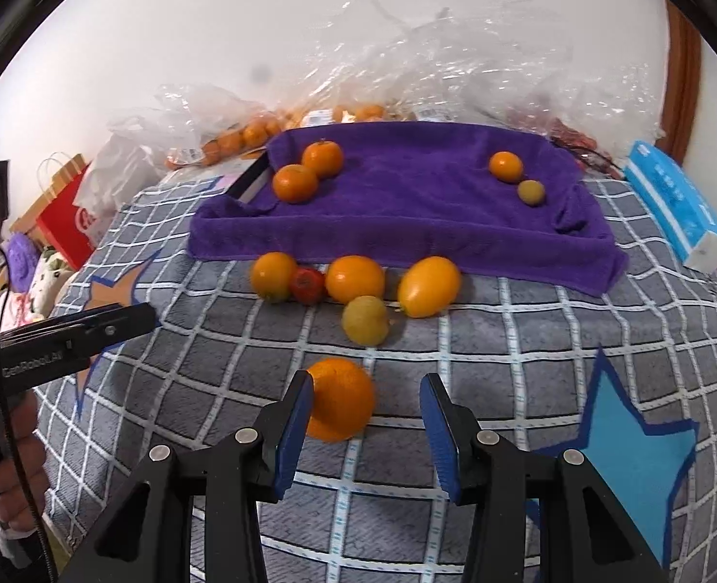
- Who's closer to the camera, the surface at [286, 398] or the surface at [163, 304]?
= surface at [286, 398]
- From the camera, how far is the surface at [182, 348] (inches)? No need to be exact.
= 7
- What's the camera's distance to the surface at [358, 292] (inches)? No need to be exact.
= 7
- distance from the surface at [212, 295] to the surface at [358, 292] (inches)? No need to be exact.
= 5
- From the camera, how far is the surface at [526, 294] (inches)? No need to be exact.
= 7
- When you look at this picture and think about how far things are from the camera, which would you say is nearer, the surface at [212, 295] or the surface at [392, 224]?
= surface at [392, 224]
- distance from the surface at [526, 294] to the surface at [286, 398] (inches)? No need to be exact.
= 6
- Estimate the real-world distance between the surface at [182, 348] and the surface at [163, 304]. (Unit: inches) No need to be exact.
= 2
